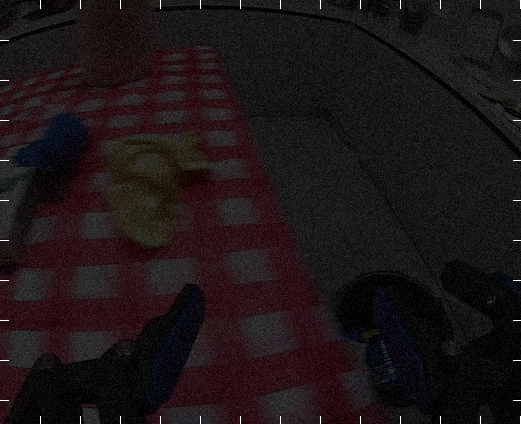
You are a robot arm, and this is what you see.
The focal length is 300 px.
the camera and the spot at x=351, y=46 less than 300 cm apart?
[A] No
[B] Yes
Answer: [B]
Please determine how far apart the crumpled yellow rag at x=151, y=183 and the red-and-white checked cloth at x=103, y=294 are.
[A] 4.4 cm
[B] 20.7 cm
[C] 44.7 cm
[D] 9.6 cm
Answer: [D]
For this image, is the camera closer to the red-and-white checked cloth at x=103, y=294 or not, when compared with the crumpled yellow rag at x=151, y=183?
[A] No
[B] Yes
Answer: [B]
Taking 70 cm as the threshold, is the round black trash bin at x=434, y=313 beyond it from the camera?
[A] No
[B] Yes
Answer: [A]
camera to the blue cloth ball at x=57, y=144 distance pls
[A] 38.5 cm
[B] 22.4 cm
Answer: [B]
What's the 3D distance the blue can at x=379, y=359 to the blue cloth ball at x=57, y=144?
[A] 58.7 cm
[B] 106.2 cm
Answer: [A]
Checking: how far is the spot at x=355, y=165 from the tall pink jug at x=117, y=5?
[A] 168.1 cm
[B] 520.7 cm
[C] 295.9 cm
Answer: [A]
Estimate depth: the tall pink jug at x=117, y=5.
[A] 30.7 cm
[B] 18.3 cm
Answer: [A]
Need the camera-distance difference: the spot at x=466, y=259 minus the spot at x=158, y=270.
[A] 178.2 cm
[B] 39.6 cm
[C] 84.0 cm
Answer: [C]
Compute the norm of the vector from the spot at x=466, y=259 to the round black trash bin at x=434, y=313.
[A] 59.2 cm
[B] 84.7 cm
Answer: [B]
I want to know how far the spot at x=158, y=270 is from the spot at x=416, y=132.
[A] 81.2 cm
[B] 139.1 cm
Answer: [B]
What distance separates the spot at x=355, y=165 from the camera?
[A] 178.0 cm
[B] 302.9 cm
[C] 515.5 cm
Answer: [A]
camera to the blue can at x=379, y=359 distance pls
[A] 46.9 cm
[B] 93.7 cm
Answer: [A]
